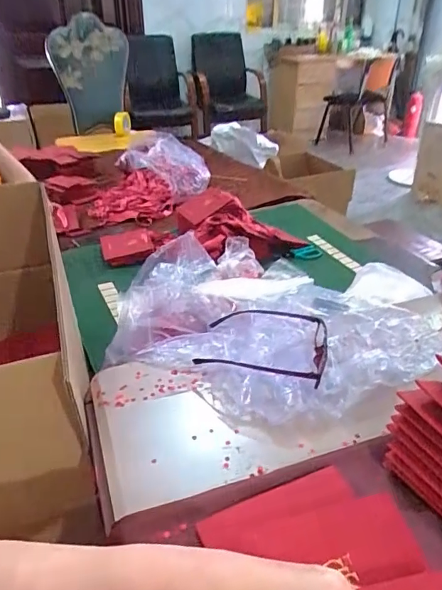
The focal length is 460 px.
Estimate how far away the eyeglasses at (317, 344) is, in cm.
55.9
